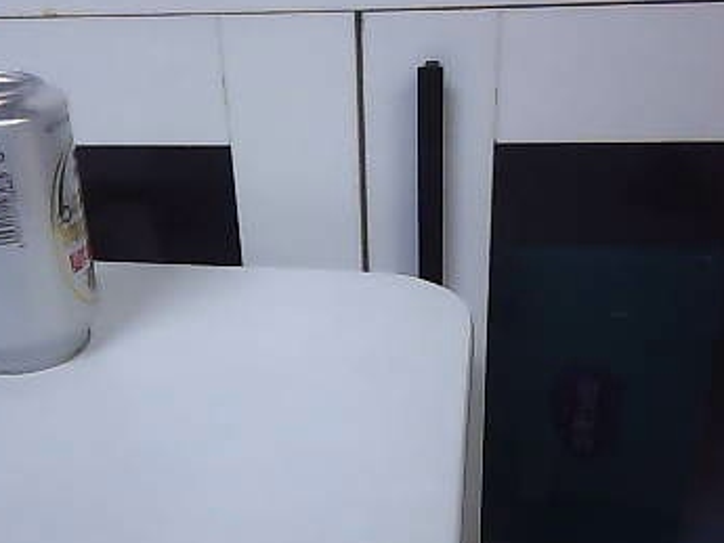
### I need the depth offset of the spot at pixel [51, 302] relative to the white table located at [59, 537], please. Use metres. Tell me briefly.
By about 0.087 meters.

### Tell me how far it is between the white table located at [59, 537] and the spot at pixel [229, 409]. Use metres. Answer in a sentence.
The distance is about 0.087 meters.

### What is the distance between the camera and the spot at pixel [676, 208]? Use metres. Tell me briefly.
0.520 meters.

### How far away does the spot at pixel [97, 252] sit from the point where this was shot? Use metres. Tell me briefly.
Close to 0.562 meters.

